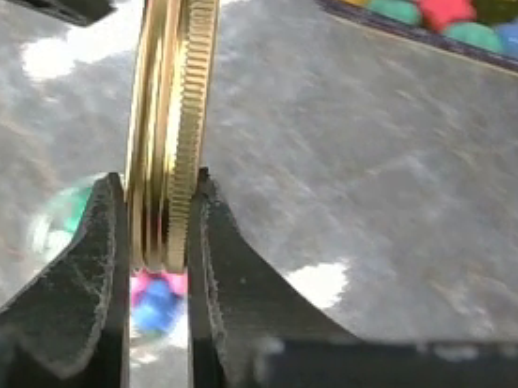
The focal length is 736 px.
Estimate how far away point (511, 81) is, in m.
0.328
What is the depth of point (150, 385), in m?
0.384
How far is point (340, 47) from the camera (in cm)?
35.2
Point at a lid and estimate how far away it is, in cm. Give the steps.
Pixel: (180, 49)
Edge pixels: (134, 77), (207, 87)
Size in the image = sqrt((207 - 134)^2 + (87 - 77)^2) = 74 px
Real size: about 1.2 cm
Distance = focal length * real size / size in the image = 736 * 1.2 / 74 = 11.9 cm
